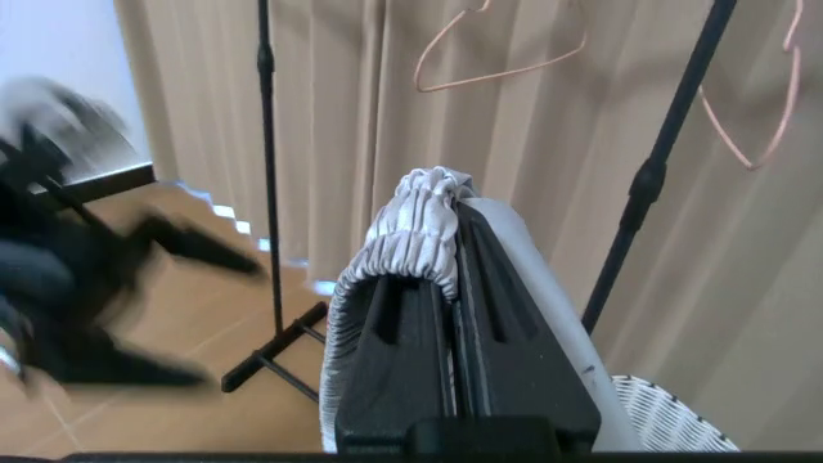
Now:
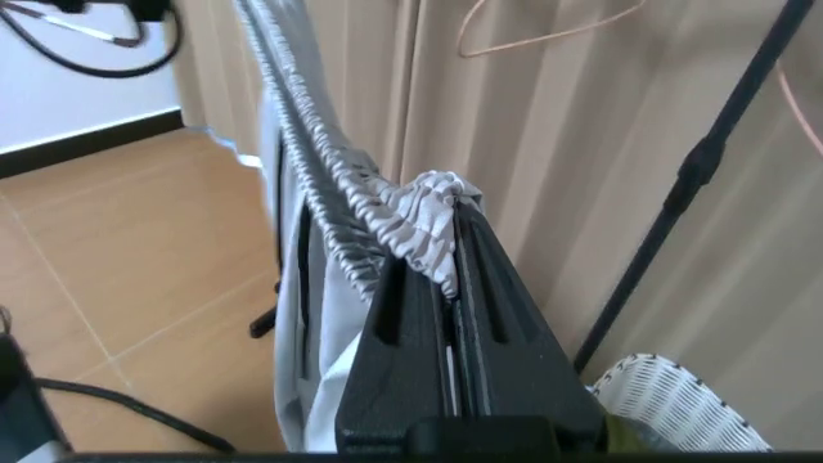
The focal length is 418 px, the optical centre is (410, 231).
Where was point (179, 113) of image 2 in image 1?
[150, 168]
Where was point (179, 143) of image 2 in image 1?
[150, 197]
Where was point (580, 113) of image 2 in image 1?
[537, 147]
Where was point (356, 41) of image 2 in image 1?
[323, 91]
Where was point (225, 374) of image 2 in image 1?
[196, 433]
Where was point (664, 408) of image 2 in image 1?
[645, 430]
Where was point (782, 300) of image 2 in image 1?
[743, 313]
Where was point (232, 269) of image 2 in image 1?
[203, 321]
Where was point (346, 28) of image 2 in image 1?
[313, 79]
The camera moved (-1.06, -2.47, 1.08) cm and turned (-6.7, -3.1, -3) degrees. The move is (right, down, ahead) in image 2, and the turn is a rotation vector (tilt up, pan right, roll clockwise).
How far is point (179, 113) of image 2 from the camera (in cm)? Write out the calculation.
Match in image 1: (150, 168)
Lens distortion: small
Corrected for the turn = (150, 168) rotated by (6.7, 3.1, 3) degrees = (179, 107)
Shift in y = 107 - 113 = -6 px, too small to triangulate
Depth by eye ≈ 188.0 cm
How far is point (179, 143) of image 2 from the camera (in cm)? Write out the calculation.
Match in image 1: (150, 197)
Lens distortion: small
Corrected for the turn = (150, 197) rotated by (6.7, 3.1, 3) degrees = (179, 136)
Shift in y = 136 - 143 = -7 px, too small to triangulate
Depth by eye ≈ 175.9 cm
